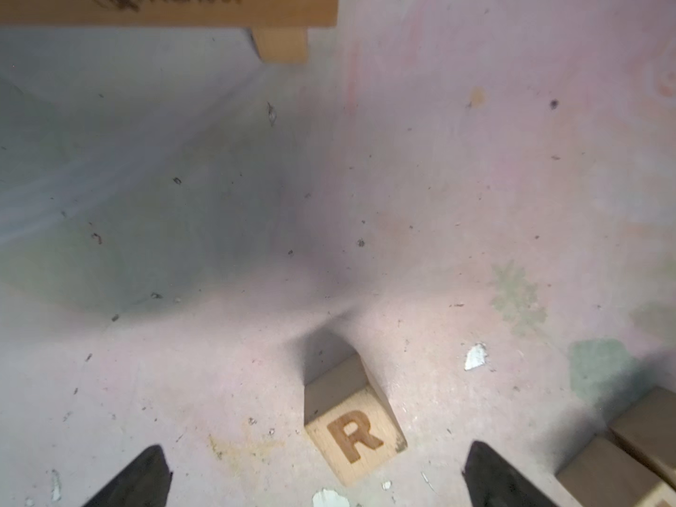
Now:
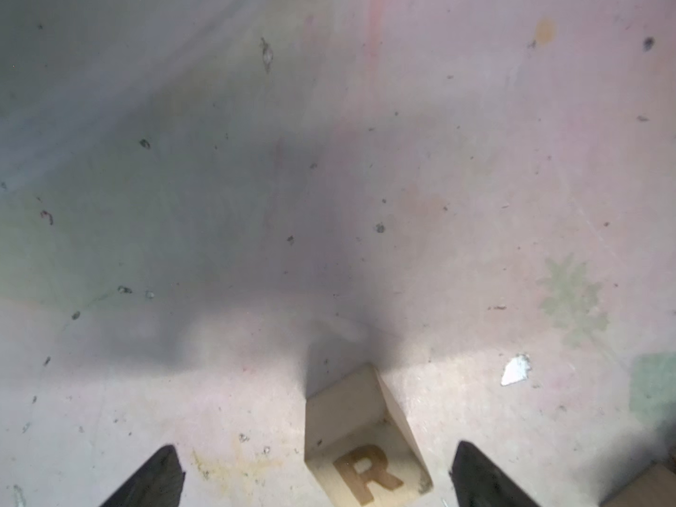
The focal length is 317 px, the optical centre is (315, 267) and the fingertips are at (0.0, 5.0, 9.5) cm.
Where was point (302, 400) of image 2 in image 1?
[301, 386]
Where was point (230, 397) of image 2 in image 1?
[241, 385]
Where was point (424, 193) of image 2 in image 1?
[394, 215]
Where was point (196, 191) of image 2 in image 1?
[216, 217]
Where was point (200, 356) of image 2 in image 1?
[217, 350]
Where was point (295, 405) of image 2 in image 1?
[295, 391]
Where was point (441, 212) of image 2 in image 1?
[408, 229]
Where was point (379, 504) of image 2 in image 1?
[364, 461]
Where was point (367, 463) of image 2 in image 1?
[354, 426]
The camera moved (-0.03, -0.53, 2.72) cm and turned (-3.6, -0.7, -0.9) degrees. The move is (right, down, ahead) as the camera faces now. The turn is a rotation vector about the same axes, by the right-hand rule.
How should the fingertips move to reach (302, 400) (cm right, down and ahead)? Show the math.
In image 1: (301, 386)
Lens distortion: small
Corrected for the turn = (301, 386) rotated by (3.6, 0.7, 0.9) degrees = (303, 364)
Parallax in y = 364 - 400 = -36 px
Pixels from centre = 364 - 267 = 97 px
Depth = (focal length * move down - pixels from centre * move ahead) / parallax = (317 * (-0.53) - 97 * 2.72) / (-36) = (-168.01 - 263.84) / (-36) = -431.85 / (-36) = 12.0 cm
Right of the camera: about -0.5 cm
Down from the camera: about 4.7 cm
Offset = (right, down, depth) - fingertips = (-0.5, 4.7, 12.0) - (0.0, 5.0, 9.5) = (-0.5, -0.3, 2.5) cm
If I closed now, would that point be between the fingertips? no
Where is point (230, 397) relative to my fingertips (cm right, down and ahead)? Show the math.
In image 1: (241, 385)
Lens distortion: small
Corrected for the turn = (241, 385) rotated by (3.6, 0.7, 0.9) degrees = (245, 361)
Parallax in y = 361 - 397 = -36 px
Pixels from centre = 361 - 267 = 94 px
Depth = (focal length * move down - pixels from centre * move ahead) / parallax = (317 * (-0.53) - 94 * 2.72) / (-36) = (-168.01 - 255.68) / (-36) = -423.69 / (-36) = 11.8 cm
Right of the camera: about -3.2 cm
Down from the camera: about 4.5 cm
Offset = (right, down, depth) - fingertips = (-3.2, 4.5, 11.8) - (0.0, 5.0, 9.5) = (-3.2, -0.5, 2.3) cm
If I closed now, would that point be between the fingertips? no
